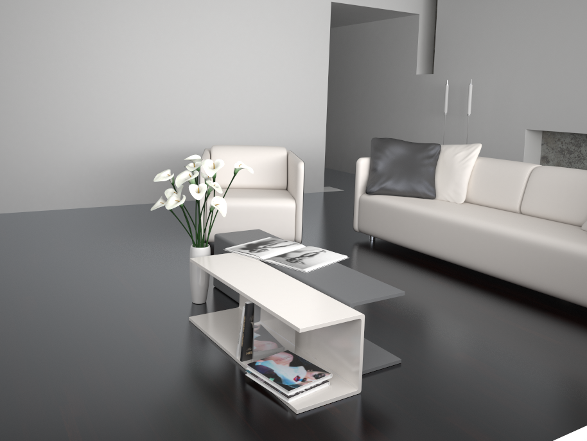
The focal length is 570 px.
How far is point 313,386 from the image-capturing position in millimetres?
2238

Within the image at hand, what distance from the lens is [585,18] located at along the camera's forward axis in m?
5.27

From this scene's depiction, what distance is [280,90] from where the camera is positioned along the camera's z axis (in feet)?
20.6

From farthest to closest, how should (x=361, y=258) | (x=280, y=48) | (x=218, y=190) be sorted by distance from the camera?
1. (x=280, y=48)
2. (x=361, y=258)
3. (x=218, y=190)

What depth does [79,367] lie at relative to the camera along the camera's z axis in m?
2.38

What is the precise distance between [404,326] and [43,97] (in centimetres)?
391

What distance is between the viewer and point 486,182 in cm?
422

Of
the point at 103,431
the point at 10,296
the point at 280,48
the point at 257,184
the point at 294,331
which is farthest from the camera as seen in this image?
the point at 280,48

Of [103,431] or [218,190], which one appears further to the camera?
[218,190]

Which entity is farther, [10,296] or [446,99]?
[446,99]

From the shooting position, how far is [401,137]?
7.64m

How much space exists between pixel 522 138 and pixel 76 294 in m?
4.81

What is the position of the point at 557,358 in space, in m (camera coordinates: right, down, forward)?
(1.18, 0.61, 2.63)

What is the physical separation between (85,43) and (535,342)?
176 inches

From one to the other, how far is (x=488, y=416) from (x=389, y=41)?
6391 millimetres

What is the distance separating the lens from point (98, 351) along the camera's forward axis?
99.3 inches

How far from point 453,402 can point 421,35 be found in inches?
234

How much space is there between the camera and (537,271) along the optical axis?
3294 millimetres

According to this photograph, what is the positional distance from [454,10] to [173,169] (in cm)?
385

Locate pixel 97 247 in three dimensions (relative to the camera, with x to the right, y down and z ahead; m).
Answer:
(-1.41, 0.19, 4.11)

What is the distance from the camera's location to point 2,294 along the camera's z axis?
3.15m

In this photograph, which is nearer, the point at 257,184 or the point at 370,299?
the point at 370,299

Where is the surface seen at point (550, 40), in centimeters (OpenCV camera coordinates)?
(262, -182, 560)
